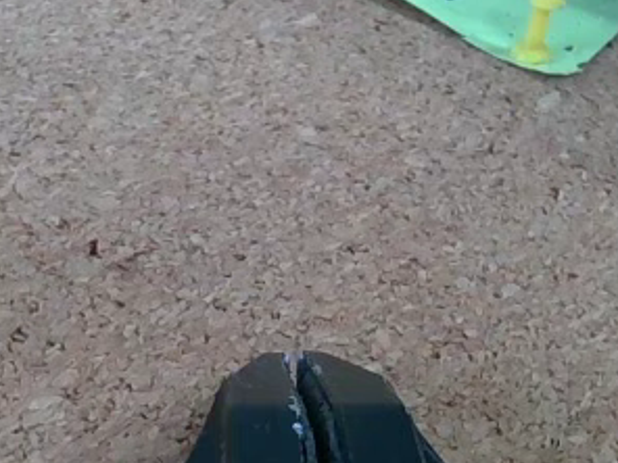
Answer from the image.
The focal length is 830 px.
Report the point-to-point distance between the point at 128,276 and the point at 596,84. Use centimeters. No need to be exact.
10
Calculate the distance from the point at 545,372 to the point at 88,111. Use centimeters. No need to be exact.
9
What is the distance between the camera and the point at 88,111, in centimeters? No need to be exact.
14
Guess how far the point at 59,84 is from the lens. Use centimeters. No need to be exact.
15
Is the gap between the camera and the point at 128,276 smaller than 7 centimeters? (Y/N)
N.
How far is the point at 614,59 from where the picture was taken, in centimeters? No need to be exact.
18
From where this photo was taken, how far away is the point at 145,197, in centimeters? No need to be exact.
13
